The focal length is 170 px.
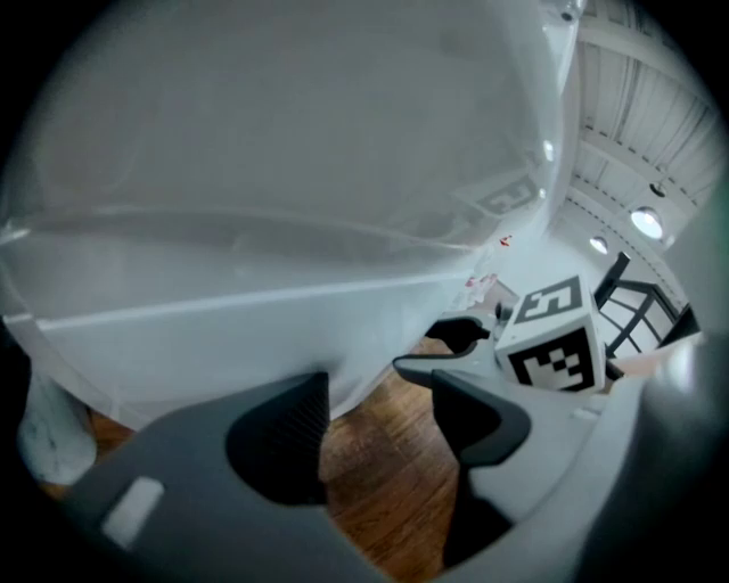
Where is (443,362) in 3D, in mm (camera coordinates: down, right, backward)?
(70, 72, -147)

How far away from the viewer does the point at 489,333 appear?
0.512 feet

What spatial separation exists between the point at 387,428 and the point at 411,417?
2.95 inches

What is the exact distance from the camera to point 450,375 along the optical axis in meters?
0.08

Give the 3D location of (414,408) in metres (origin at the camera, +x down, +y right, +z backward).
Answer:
(0.312, 0.121, -0.384)

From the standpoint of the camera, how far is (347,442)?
0.28 metres

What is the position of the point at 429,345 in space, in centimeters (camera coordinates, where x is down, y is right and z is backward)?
(21.6, 23.5, -60.5)

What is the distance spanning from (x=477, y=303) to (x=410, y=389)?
3.219 ft

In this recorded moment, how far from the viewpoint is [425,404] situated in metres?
0.40

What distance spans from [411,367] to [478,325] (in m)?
0.09

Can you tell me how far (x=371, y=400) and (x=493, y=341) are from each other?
0.34 metres

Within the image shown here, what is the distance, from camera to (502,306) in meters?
0.14

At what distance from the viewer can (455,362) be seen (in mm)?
141

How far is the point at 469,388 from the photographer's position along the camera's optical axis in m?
0.06

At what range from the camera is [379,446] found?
0.28 m

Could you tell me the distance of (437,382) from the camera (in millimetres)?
79

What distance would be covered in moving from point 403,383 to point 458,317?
1.092 ft

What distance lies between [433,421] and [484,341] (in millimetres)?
369
